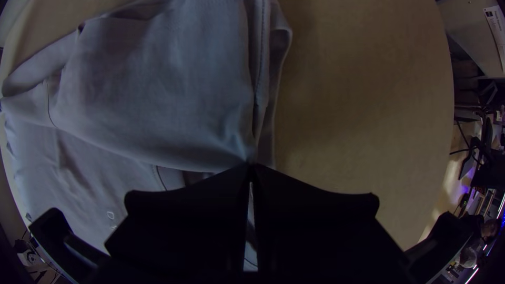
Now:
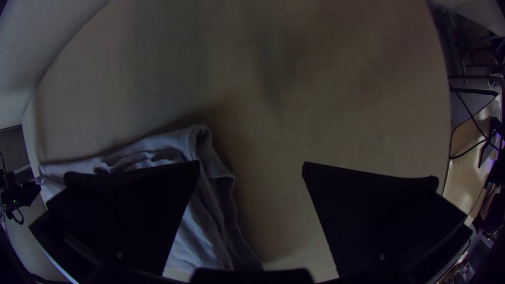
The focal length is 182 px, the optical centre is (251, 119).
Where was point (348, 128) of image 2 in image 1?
[390, 35]
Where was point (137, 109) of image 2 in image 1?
out of view
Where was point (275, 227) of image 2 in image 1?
[321, 134]
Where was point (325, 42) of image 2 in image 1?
out of view
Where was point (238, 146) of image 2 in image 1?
[296, 8]
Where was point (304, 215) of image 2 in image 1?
[356, 120]
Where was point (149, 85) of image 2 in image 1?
out of view
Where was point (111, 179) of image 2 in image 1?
on the gripper
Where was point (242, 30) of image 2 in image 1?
out of view
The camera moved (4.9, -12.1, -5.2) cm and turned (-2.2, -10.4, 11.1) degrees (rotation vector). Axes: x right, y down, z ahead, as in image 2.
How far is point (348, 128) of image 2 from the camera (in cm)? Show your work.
In image 1: (390, 35)
Lens distortion: too large to triangulate
Depth ≈ 14.7 cm
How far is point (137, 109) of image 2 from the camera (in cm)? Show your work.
In image 1: out of view, so can't triangulate
Depth ≈ 16.3 cm
